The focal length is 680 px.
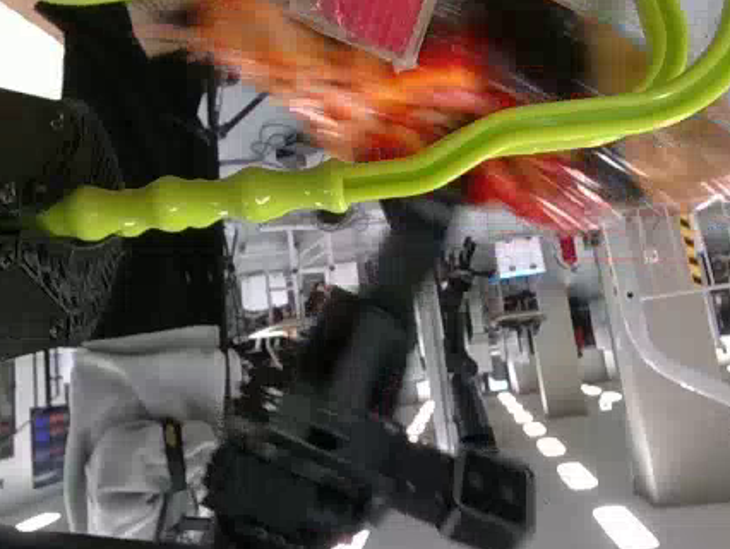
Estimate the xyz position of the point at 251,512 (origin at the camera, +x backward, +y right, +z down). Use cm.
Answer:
(-41.0, -6.8, 14.1)

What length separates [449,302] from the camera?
2745 mm

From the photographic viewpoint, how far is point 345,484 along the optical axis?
0.41 meters

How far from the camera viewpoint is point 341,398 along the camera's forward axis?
334 millimetres

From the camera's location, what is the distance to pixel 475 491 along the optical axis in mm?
379

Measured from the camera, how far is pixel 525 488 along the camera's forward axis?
387mm

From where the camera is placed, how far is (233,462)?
403 mm

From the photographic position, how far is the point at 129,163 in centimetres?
159.3

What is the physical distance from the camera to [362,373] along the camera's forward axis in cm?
33.6

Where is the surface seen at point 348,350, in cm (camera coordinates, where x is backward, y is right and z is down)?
(-33.5, -0.8, 3.7)

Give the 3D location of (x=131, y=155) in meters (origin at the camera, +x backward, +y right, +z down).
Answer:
(-1.602, -0.568, -0.290)

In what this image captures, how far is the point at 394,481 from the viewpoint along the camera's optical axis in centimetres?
37.9
